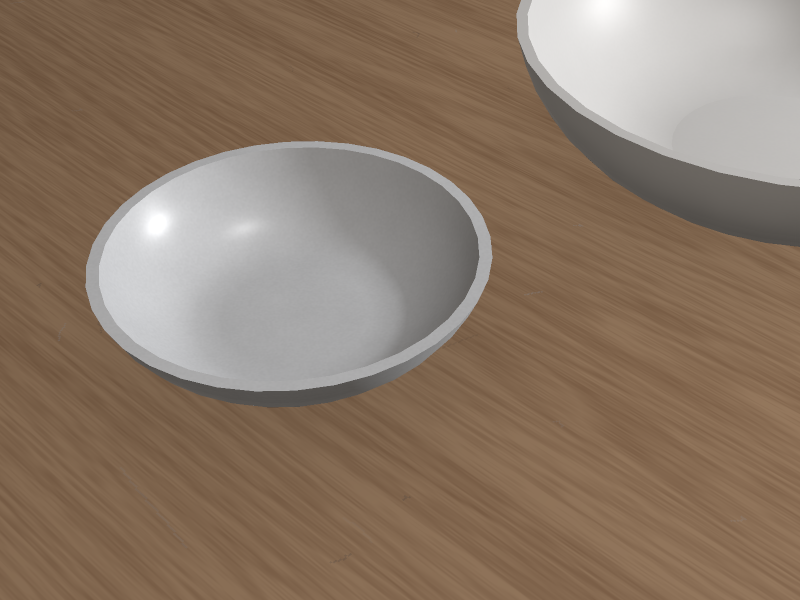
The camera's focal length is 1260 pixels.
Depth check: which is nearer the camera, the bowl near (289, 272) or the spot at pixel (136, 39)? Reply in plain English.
The bowl near (289, 272) is nearer.
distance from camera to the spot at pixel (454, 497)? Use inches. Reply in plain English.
Looks like 10.5 inches.
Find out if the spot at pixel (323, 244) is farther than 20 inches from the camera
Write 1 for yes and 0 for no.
0
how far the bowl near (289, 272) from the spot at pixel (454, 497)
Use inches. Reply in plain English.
That's roughly 3.2 inches.
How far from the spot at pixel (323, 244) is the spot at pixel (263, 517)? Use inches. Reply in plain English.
roughly 3.4 inches
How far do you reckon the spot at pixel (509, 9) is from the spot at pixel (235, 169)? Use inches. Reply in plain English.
Estimated: 5.9 inches.
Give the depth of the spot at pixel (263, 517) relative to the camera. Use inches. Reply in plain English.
10.3 inches.
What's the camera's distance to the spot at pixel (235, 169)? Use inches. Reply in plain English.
12.8 inches.
